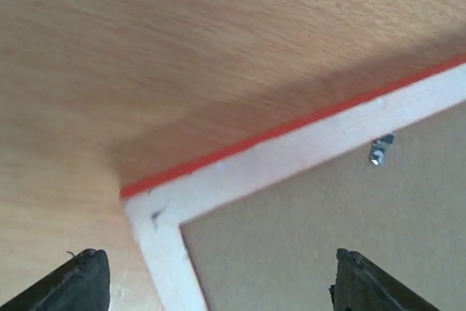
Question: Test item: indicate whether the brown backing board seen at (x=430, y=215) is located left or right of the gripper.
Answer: Confirmed: right.

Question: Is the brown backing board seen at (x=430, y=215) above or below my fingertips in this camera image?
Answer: In the camera image, the brown backing board seen at (x=430, y=215) is above the fingertips.

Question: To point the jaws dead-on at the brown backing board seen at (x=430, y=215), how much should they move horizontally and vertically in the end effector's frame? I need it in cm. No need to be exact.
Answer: It's 10 cm right and 4 cm down.

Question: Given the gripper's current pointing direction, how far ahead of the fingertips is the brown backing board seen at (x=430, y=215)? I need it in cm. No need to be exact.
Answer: Around 7 cm to go.

